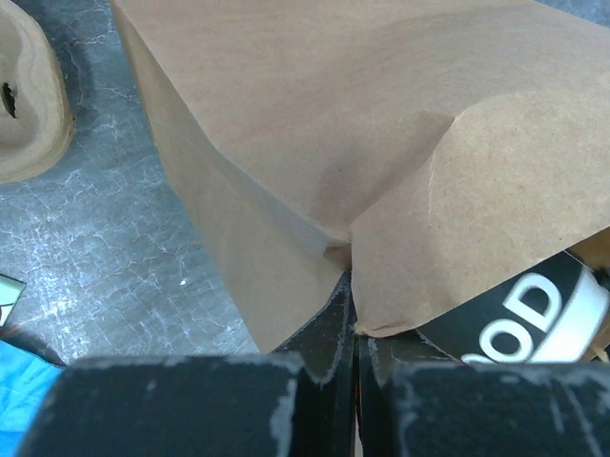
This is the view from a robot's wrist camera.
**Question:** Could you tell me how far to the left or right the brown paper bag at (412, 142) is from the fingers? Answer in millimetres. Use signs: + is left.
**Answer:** -16

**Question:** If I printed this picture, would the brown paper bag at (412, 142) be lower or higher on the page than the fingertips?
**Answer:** higher

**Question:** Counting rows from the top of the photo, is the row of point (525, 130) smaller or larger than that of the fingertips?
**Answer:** smaller

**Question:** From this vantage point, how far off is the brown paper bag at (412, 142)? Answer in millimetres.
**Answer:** 122

